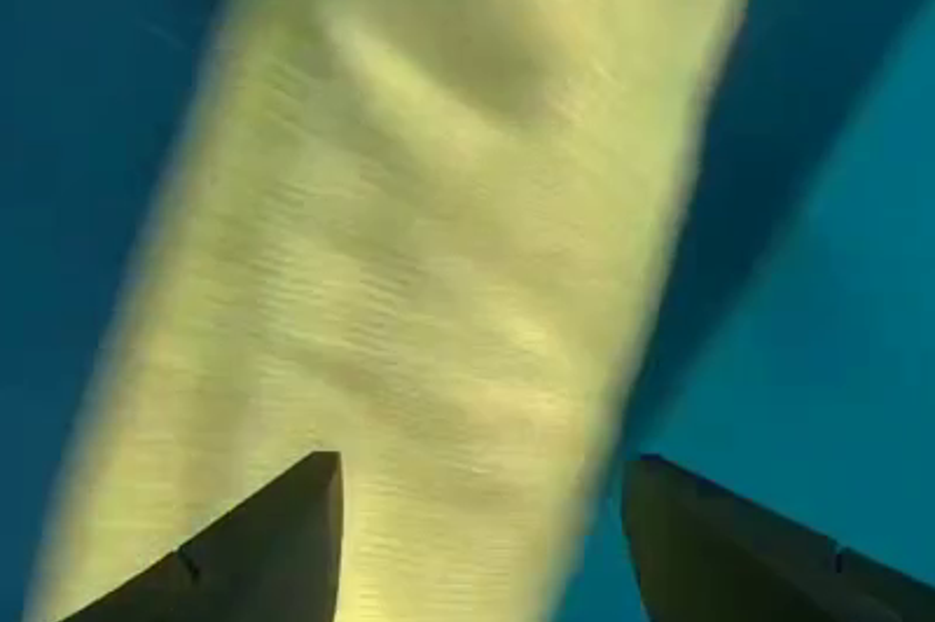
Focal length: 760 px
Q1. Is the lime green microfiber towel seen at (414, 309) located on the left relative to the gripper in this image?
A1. Yes

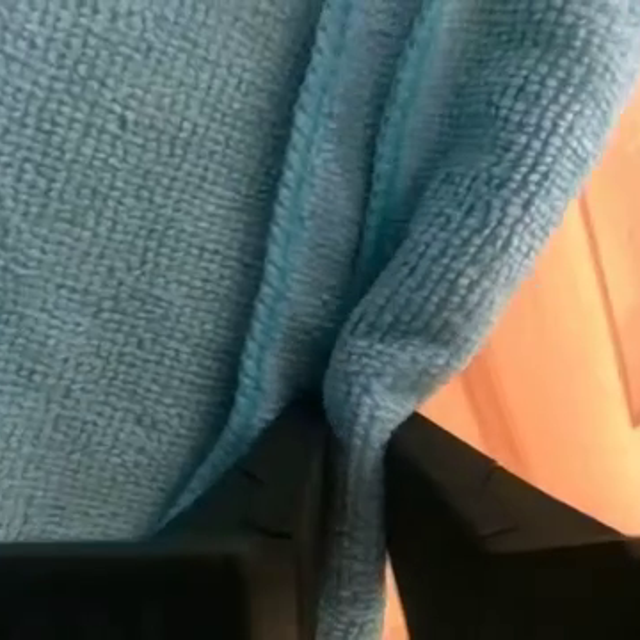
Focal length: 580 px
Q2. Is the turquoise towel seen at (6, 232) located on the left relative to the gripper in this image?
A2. Yes

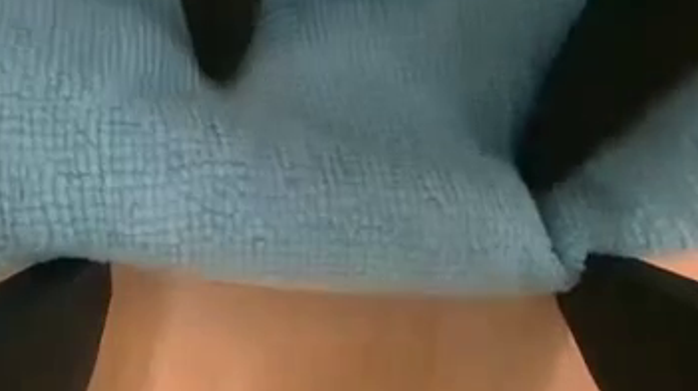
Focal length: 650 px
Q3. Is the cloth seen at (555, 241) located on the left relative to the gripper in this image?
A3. No

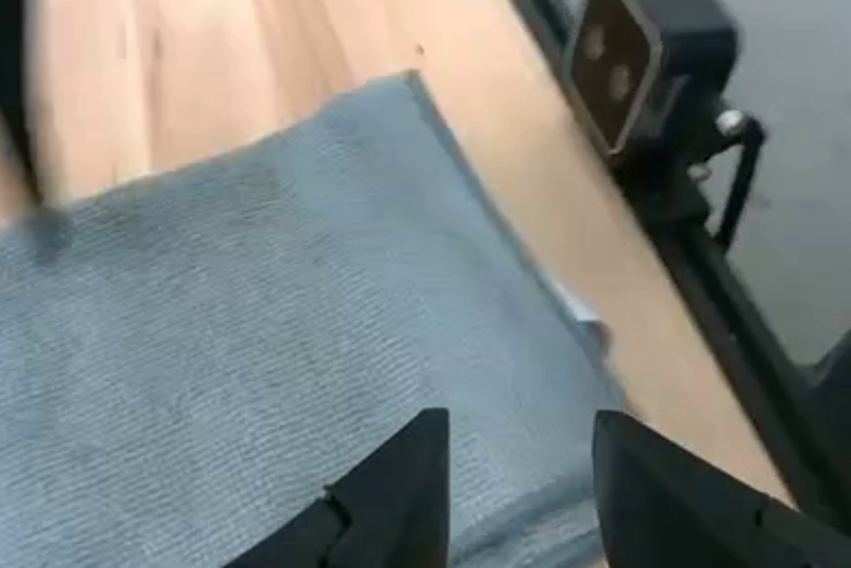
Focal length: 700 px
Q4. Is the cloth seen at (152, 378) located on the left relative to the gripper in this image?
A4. Yes

